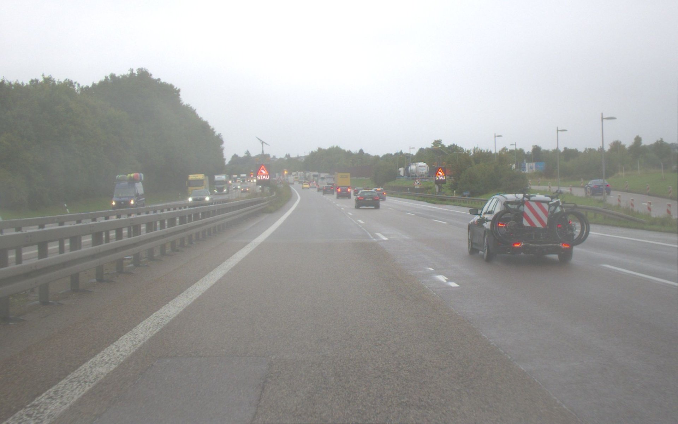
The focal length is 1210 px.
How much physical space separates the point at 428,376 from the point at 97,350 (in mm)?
3522

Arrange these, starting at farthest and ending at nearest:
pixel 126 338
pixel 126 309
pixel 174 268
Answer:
pixel 174 268 → pixel 126 309 → pixel 126 338

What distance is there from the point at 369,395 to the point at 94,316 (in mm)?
6482

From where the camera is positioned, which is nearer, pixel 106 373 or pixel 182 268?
pixel 106 373

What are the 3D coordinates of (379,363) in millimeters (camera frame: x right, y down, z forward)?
(375, 1371, 10734)

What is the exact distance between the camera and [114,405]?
28.5 feet

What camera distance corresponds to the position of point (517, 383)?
9652 mm

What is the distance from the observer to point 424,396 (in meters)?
9.01

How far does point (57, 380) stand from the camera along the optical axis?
32.1 feet

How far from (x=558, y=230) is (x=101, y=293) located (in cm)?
938

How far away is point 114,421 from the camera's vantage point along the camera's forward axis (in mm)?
8010

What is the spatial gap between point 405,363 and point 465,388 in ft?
4.70

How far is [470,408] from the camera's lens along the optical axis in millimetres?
8579

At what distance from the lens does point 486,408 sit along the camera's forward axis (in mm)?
8465

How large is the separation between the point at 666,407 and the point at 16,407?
15.1 feet

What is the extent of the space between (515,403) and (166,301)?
866cm

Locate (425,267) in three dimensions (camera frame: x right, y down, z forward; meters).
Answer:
(1.78, 1.18, 24.19)

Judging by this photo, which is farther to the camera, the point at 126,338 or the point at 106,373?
the point at 126,338

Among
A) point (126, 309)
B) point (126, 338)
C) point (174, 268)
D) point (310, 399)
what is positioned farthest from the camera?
point (174, 268)

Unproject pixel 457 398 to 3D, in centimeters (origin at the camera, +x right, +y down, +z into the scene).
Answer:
(91, 142, 906)

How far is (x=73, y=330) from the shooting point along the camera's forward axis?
13.2 metres

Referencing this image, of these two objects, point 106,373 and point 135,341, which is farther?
point 135,341

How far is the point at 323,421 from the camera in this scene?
8041 mm
